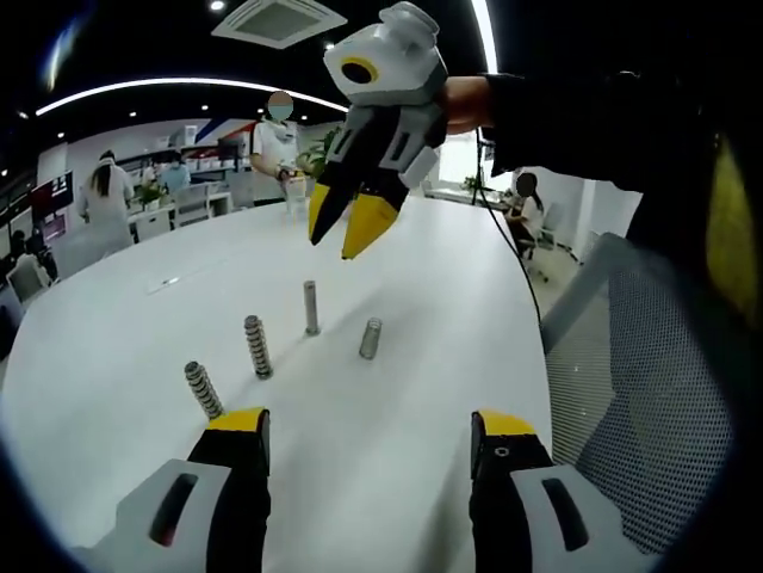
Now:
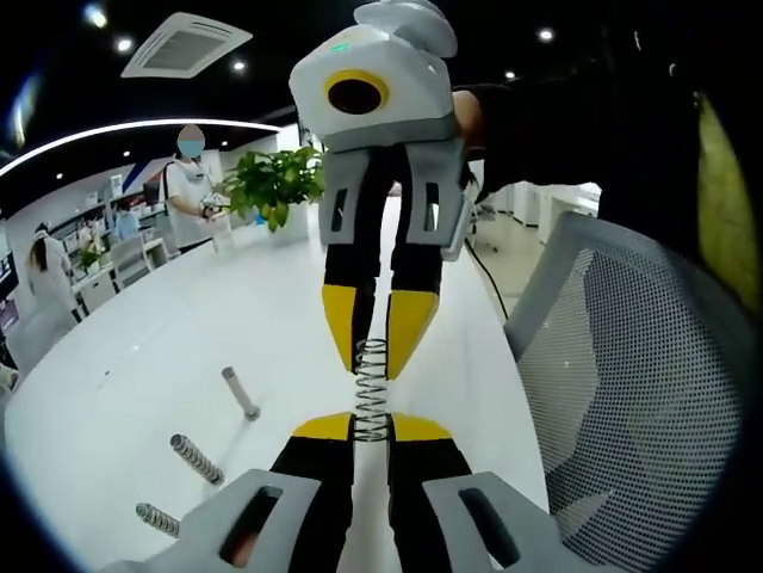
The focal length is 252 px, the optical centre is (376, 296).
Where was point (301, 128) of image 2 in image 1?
hidden
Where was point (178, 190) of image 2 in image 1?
[259, 148]
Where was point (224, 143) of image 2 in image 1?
[304, 118]
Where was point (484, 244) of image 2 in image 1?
[537, 271]
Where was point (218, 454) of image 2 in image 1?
[271, 357]
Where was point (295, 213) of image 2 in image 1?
hidden
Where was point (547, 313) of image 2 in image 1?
[575, 319]
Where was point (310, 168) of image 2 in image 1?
hidden
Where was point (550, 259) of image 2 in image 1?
[586, 274]
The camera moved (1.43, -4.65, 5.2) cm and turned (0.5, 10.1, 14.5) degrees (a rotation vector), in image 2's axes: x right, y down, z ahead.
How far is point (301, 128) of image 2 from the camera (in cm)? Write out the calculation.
Match in image 1: hidden, so can't triangulate
Estimated depth ≈ 159.8 cm
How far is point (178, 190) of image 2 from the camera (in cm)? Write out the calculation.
Match in image 1: (259, 148)
Lens distortion: too large to triangulate
Estimated depth ≈ 100.0 cm
